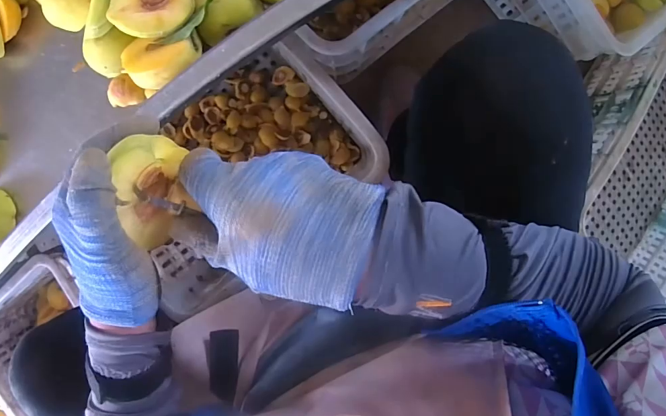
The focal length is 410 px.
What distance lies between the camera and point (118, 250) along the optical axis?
202mm

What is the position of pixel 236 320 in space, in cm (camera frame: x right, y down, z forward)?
(-10.6, 12.5, 43.9)

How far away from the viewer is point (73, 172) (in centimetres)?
19.3

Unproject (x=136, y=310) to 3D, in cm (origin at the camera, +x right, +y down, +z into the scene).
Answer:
(-12.0, 6.2, 22.8)

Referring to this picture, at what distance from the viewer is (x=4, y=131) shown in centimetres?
36.2

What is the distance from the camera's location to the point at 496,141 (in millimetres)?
278

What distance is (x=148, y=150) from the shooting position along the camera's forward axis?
0.740 feet

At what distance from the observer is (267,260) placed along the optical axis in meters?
0.21

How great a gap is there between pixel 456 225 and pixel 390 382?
104 millimetres

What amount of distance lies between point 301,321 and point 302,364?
0.05 meters

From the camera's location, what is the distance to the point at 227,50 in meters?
0.29

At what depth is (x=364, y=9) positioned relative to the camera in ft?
1.92

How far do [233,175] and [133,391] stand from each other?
172 millimetres

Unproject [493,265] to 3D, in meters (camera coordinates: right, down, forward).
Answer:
(0.098, 0.032, 0.233)

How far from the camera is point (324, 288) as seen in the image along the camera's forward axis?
21.7 cm
